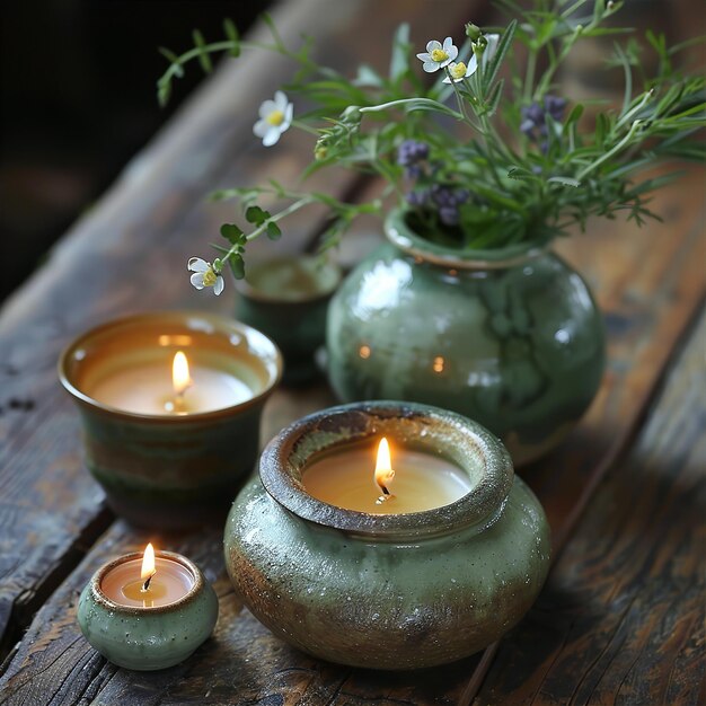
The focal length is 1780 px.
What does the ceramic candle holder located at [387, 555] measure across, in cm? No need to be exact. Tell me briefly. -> Around 11 cm, I'd say.
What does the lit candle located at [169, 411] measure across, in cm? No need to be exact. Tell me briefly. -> Around 9 cm, I'd say.
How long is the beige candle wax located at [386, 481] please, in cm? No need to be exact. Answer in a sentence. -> It's about 6 cm long.
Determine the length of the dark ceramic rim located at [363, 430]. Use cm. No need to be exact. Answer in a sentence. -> It measures roughly 9 cm.
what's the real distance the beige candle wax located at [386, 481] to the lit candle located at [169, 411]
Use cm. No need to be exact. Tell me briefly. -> ~12 cm
